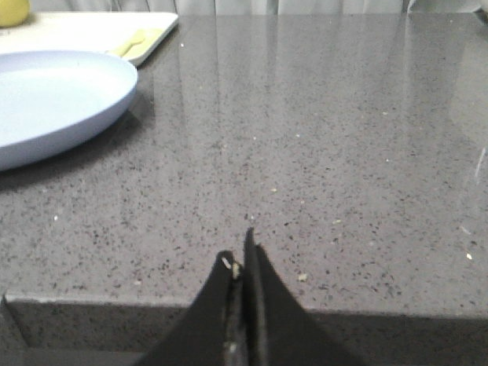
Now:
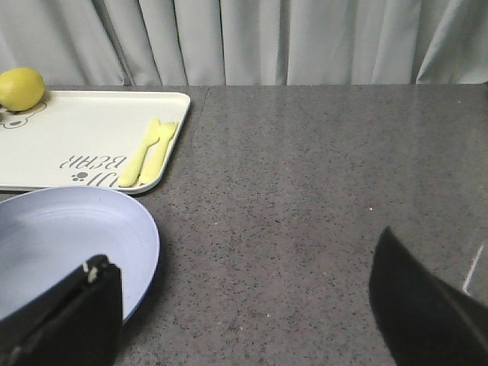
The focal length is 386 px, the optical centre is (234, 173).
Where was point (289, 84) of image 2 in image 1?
[280, 13]
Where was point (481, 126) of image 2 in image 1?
[474, 35]
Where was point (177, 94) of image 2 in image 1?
[164, 13]
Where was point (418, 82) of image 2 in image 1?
[409, 12]
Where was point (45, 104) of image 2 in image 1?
[29, 24]
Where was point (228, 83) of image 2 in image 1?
[218, 13]
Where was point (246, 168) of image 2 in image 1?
[234, 58]
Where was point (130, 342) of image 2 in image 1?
[102, 155]
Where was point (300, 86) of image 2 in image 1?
[291, 14]
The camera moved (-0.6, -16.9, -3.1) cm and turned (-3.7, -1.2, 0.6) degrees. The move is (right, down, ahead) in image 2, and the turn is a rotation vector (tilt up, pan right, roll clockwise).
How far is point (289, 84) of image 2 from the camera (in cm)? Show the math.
Same point in image 1: (280, 13)
Lens distortion: small
With the camera's turn undone = (280, 13) rotated by (3.7, 1.2, -0.6) degrees = (288, -18)
Shift in y = -18 − 84 = -102 px
Pixels from centre = -18 − 173 = -191 px
Depth = (focal length × move down − pixels from centre × move ahead) / shift = (386 × (-16.9) − (-191) × (-3.1)) / (-102) = (-6523.4 − 592.1) / (-102) = -7115.5 / (-102) = 69.8 cm
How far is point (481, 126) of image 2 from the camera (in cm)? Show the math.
Same point in image 1: (474, 35)
Lens distortion: small
With the camera's turn undone = (474, 35) rotated by (3.7, 1.2, -0.6) degrees = (490, 1)
Shift in y = 1 − 126 = -125 px
Pixels from centre = 1 − 173 = -172 px
Depth = (focal length × move down − pixels from centre × move ahead) / shift = (386 × (-16.9) − (-172) × (-3.1)) / (-125) = (-6523.4 − 533.2) / (-125) = -7056.6 / (-125) = 56.5 cm
